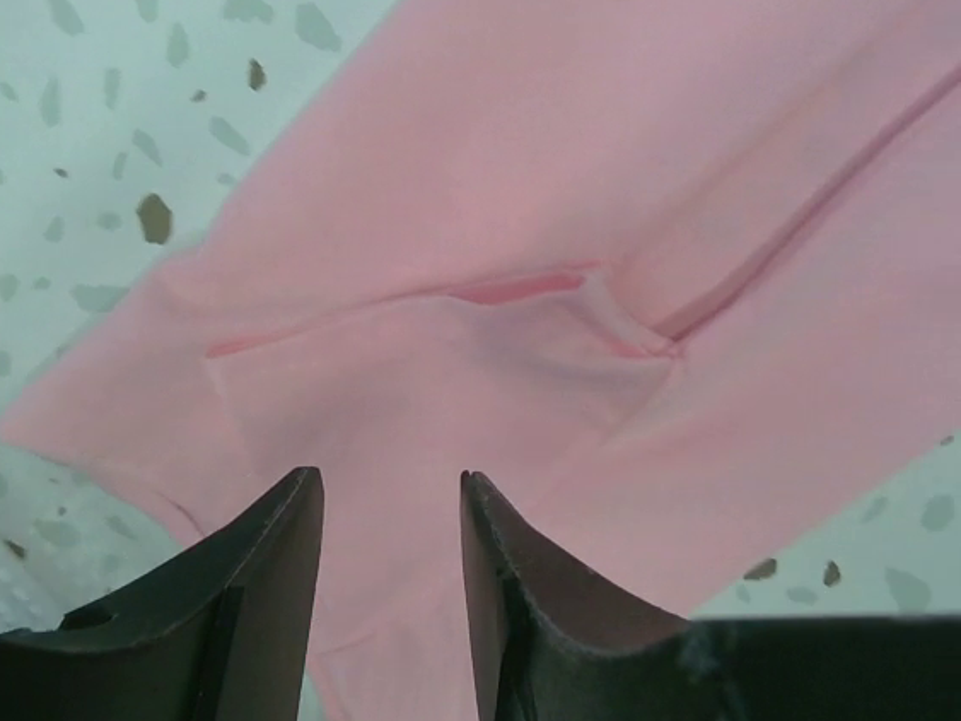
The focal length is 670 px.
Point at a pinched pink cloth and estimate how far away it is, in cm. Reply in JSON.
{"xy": [606, 240], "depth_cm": 23.4}
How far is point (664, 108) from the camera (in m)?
0.22
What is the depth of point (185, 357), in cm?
26.7
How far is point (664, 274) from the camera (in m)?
0.23
